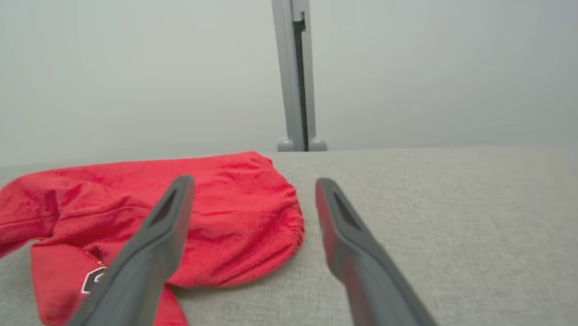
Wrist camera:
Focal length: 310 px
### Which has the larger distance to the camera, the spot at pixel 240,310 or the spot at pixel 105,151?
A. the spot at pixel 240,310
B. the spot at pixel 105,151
B

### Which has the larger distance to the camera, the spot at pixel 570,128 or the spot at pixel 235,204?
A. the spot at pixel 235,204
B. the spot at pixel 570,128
B

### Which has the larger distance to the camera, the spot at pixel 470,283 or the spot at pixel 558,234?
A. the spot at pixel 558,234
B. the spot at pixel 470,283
A

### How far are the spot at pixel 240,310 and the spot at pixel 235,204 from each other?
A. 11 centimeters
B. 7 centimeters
B

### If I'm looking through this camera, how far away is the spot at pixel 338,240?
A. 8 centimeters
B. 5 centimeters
A

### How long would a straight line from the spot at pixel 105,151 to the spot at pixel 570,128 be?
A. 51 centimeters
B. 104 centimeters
B

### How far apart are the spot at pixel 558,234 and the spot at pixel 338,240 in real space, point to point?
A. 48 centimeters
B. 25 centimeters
B

